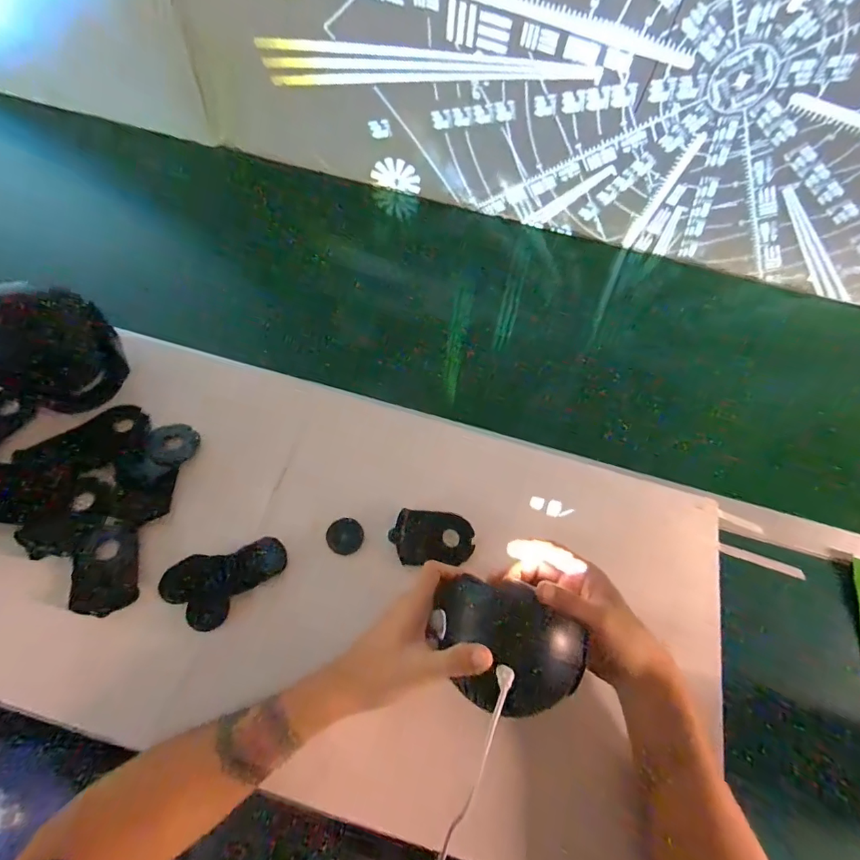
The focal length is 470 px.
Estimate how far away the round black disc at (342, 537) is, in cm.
49.5
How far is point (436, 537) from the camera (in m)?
0.481
